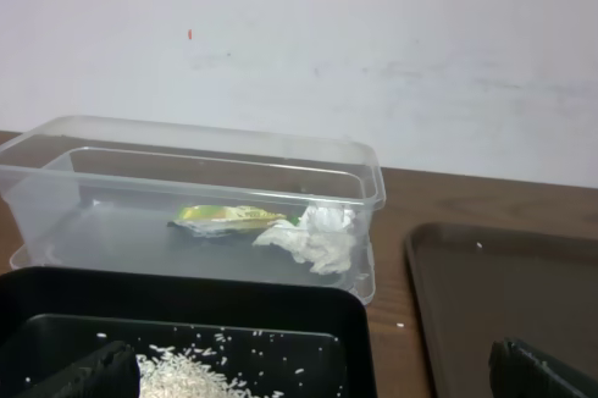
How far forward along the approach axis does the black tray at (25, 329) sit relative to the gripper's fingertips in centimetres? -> 15.9cm
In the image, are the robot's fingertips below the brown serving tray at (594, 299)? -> Yes
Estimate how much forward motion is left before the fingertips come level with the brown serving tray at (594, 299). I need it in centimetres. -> 24.0cm
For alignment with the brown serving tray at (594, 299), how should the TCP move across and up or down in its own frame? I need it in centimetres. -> Right 27.6cm and down 16.6cm
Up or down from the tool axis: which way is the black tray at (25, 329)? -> Down
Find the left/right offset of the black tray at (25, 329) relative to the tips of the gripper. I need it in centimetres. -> Left 21.7cm
